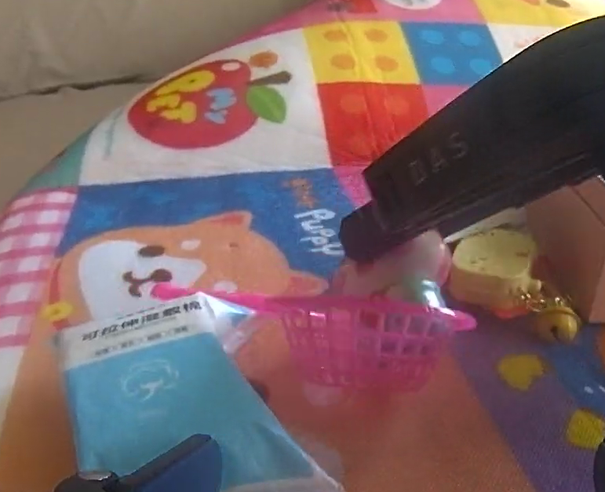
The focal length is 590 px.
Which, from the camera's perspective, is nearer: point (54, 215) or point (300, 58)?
point (54, 215)

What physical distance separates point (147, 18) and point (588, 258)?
1.132 meters

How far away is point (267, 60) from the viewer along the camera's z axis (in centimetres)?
53.5

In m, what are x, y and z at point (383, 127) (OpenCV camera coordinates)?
(0.068, -0.104, 0.502)

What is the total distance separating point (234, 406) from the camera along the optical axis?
0.563ft

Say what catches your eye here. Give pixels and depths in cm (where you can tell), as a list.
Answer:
- pink basket [374, 345]
- small bell [559, 320]: 25.1 cm
- yellow charm [493, 273]: 26.6 cm
- bright mat [481, 471]: 19.5 cm

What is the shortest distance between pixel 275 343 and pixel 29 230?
21.6 cm

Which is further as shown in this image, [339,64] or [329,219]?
[339,64]

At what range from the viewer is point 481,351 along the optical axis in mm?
257

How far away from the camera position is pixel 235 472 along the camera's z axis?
0.519ft

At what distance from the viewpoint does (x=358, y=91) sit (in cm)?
52.0

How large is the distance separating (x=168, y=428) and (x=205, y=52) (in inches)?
45.17

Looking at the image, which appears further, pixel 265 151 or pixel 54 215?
pixel 265 151

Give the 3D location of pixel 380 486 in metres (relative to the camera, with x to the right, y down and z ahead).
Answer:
(0.026, 0.084, 0.193)

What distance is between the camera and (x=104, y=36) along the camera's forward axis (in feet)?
3.837

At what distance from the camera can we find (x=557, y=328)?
25.2cm

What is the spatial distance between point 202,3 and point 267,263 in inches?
39.44

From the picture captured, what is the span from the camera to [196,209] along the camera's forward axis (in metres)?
0.407
